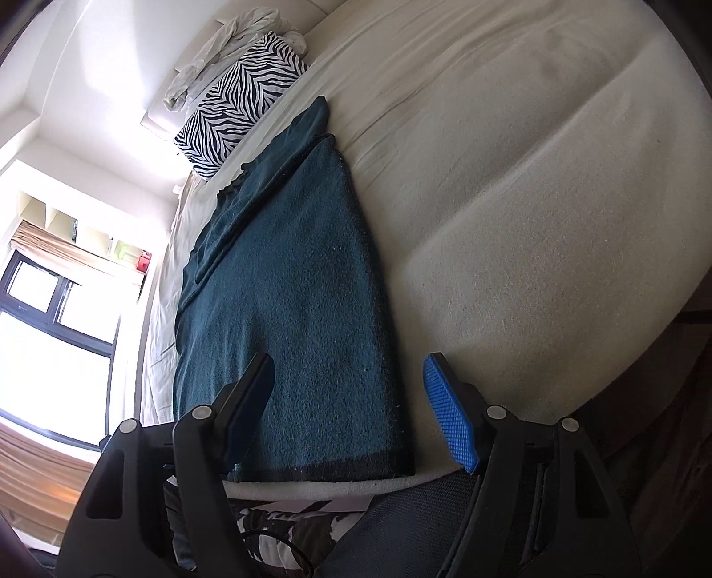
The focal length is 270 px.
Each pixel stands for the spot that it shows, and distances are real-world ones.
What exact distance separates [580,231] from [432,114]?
0.195 meters

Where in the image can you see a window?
(45,334)

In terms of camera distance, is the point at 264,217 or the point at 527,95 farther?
the point at 264,217

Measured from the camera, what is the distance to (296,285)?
0.273 m

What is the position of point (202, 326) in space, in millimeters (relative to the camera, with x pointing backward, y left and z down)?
(-421, 258, 67)

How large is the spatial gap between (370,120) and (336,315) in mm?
248

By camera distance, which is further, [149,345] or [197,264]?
[149,345]

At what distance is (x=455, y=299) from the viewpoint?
16.2cm

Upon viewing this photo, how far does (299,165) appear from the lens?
0.370 metres

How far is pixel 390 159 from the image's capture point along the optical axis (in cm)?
25.1

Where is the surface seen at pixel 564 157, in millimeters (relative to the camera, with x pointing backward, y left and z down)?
(-127, -146, -89)

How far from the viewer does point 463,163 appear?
19.0 cm

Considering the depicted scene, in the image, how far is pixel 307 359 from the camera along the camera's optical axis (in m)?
0.225

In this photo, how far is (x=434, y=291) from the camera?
0.173 metres

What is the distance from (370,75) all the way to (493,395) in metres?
0.477

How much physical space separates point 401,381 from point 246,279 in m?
0.271

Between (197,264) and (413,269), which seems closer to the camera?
(413,269)

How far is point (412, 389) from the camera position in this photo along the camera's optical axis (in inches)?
6.31
